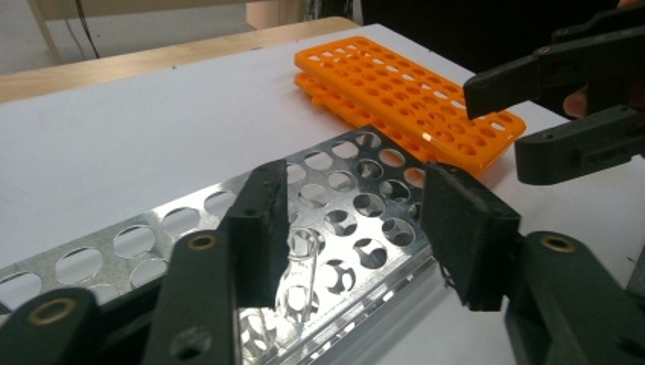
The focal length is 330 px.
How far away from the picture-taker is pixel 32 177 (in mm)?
269

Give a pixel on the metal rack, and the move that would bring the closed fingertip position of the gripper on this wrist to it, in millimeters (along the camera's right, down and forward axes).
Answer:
[335,198], offset (-2, 8, 85)

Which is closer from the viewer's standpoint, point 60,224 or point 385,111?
point 60,224

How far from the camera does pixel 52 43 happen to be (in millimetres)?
1283

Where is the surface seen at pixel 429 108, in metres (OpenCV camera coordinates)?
(0.109, -0.075, 0.336)

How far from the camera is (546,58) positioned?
0.562 feet

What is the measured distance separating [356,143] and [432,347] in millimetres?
146

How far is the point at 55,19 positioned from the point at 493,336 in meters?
1.639

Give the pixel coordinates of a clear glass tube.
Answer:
(298, 277)

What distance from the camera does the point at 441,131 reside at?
1.025 ft

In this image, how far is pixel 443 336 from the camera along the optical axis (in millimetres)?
221

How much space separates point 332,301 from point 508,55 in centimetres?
105.7

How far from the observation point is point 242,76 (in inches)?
16.75

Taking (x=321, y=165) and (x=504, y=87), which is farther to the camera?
(x=321, y=165)

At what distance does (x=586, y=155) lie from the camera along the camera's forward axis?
0.416 ft

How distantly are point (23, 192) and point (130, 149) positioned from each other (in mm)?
83

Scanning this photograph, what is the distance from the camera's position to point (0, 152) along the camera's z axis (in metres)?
0.282

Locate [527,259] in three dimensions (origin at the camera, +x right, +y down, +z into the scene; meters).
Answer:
(0.044, 0.016, 0.070)

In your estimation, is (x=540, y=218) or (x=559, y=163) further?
(x=540, y=218)
